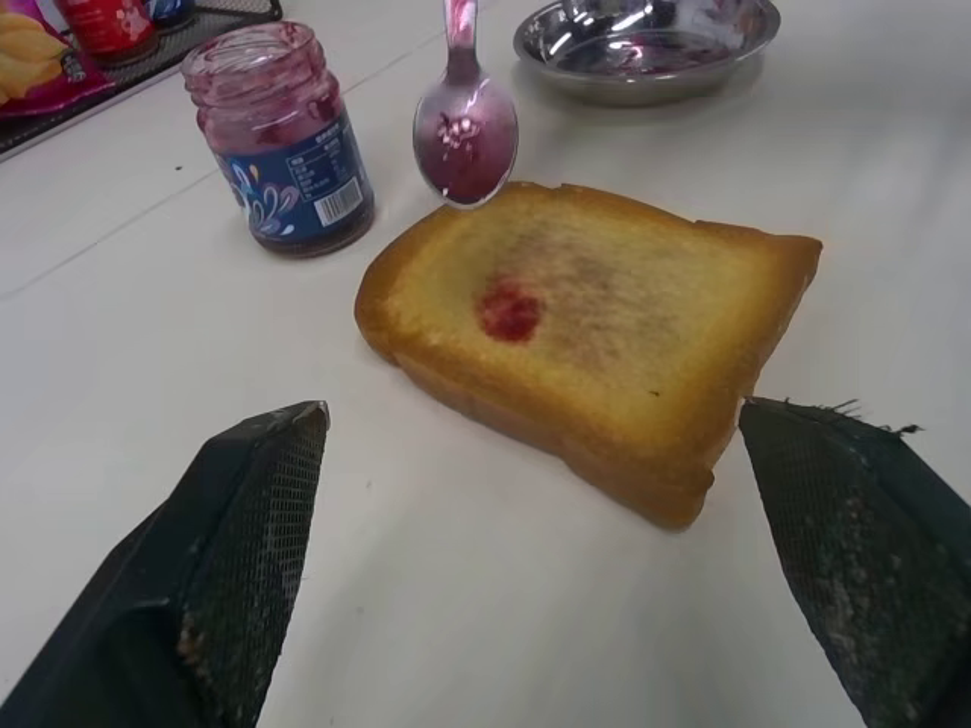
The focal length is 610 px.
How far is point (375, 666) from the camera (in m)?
0.148
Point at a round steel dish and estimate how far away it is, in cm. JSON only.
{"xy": [650, 40], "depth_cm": 35.7}
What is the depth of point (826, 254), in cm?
22.5
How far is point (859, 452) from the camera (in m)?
0.071
